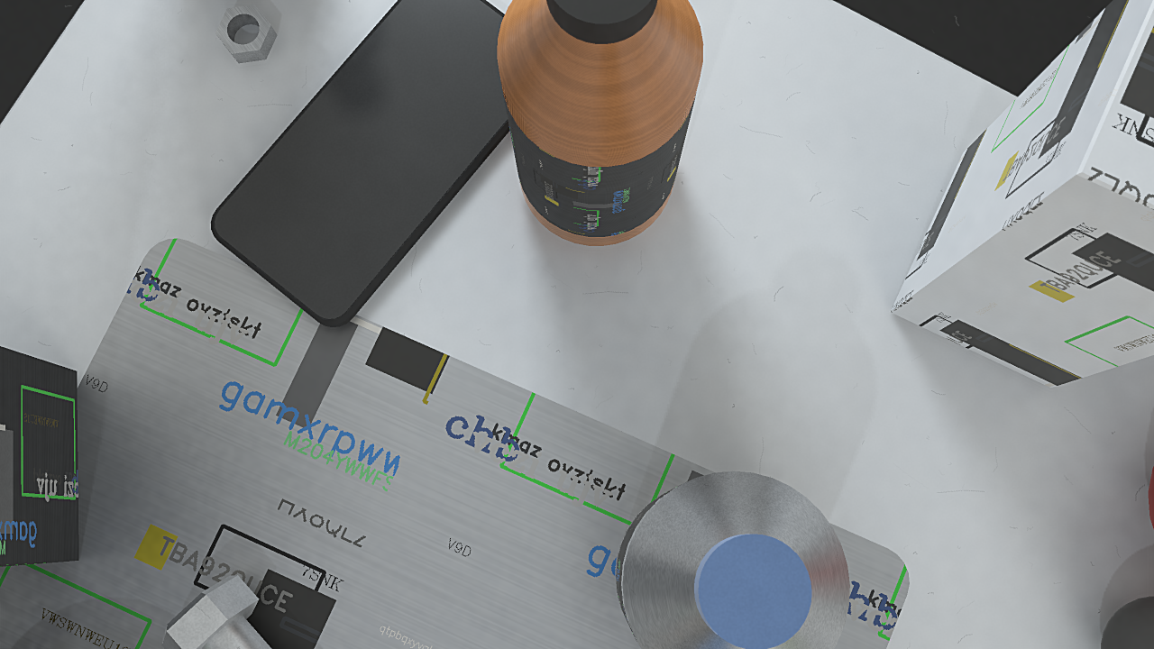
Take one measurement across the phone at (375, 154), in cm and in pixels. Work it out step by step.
Actual size ≈ 14.1 cm
Edges: (268, 282), (498, 9)
Size in pixels = √((498 − 268)² + (282 − 9)²) = 357 px
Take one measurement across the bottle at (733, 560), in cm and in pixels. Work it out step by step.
Actual size ≈ 6.8 cm
Edges: (617, 560), (845, 560)
Size in pixels = 845 − 617 = 228 px
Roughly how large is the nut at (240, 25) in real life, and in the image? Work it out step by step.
Actual size ≈ 2.4 cm
Edges: (227, 9), (265, 57)
Size in pixels = √((265 − 227)² + (57 − 9)²) = 61 px
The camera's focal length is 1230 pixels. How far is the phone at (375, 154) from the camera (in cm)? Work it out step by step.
Depth = focal length × actual size ÷ size in pixels = 1230 × 14.1 ÷ 357 = 48.6 cm
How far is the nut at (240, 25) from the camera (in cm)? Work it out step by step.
Depth = focal length × actual size ÷ size in pixels = 1230 × 2.4 ÷ 61 = 48.4 cm
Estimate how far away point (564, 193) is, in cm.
41.6
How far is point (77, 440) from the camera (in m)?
0.471
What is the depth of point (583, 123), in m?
0.354
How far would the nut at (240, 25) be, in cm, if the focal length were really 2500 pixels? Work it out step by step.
Depth = focal length × actual size ÷ size in pixels = 2500 × 2.4 ÷ 61 = 98.4 cm
